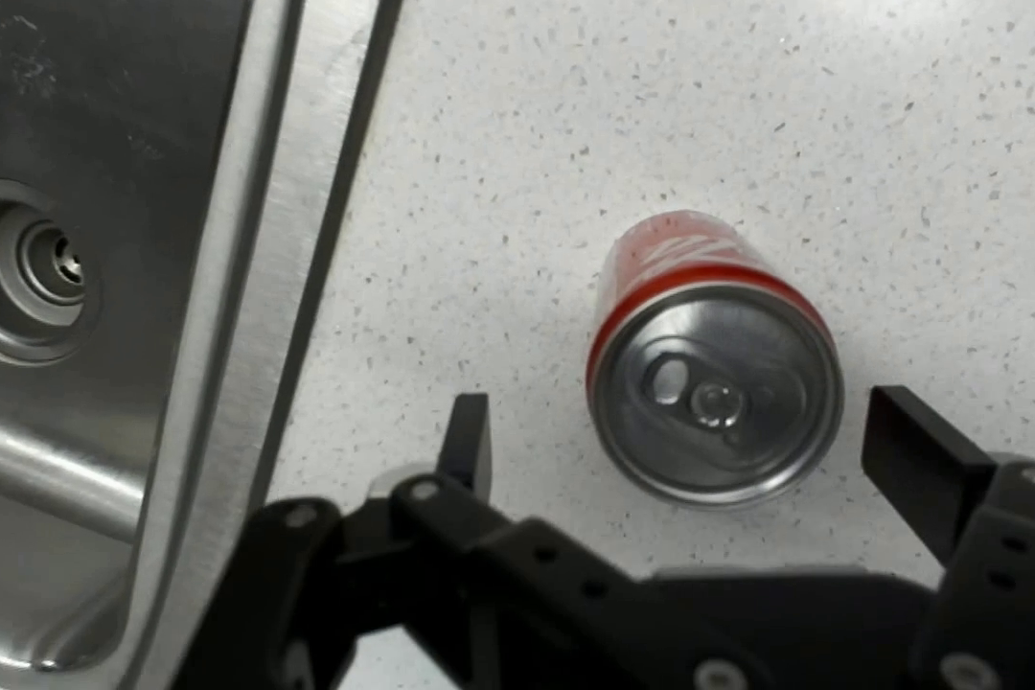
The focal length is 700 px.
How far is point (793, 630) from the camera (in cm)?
8.8
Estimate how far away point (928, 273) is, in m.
0.24
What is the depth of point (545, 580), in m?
0.09
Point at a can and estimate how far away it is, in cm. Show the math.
Position in the image: (712, 362)
Endpoints: (612, 460), (786, 282)
Span in the image = sqrt((786 - 612)^2 + (460 - 282)^2) = 249 px
Physical span: about 5.6 cm
Distance from the camera = focal length * physical span / span in the image = 700 * 5.6 / 249 = 15.7 cm
